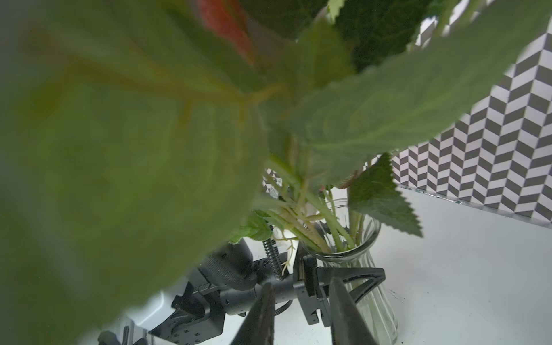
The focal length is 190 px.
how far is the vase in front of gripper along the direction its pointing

approximately 0.112 meters

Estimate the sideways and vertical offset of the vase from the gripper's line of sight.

0.161 meters to the right; 0.256 meters down

